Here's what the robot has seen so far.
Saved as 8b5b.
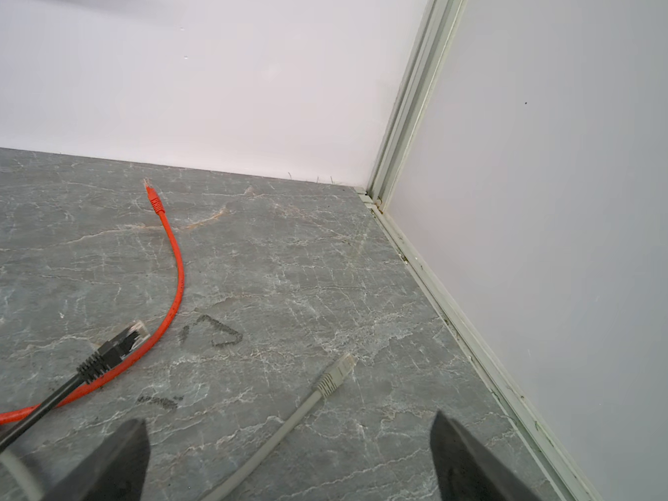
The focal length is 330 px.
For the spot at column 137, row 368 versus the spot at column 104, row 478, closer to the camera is the spot at column 104, row 478.
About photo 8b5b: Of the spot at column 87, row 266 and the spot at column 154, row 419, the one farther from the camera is the spot at column 87, row 266.
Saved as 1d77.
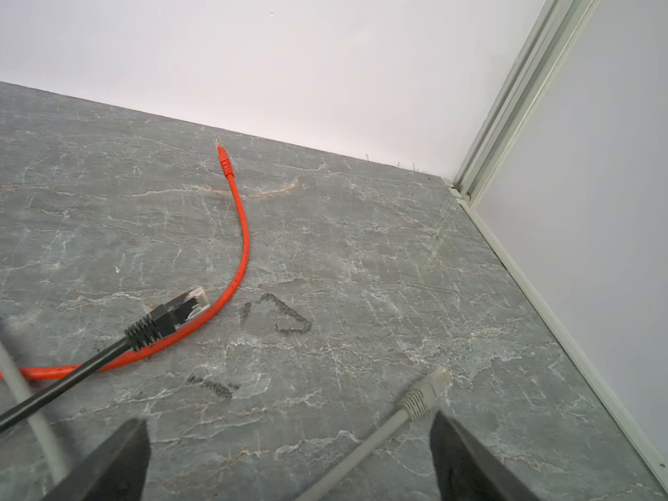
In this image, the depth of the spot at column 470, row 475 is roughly 7.8 centimetres.
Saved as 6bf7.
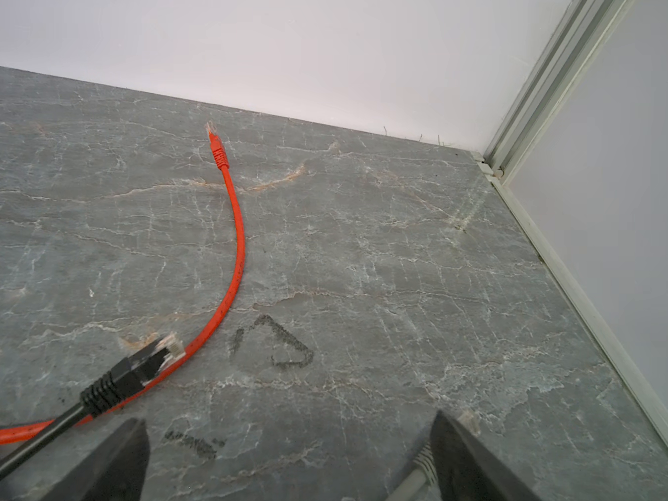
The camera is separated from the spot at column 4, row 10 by 32.4 centimetres.
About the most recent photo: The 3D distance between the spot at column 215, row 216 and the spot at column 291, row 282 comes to 8.3 centimetres.
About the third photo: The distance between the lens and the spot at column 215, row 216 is 25.9 centimetres.
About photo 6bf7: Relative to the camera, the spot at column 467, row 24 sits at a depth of 39.6 centimetres.
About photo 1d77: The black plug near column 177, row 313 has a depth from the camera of 16.5 centimetres.
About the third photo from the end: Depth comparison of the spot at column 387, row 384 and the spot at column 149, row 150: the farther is the spot at column 149, row 150.
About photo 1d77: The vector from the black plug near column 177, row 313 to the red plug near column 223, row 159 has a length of 19.2 centimetres.
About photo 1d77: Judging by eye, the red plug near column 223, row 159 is 31.6 centimetres from the camera.
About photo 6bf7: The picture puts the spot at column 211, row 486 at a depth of 14.4 centimetres.
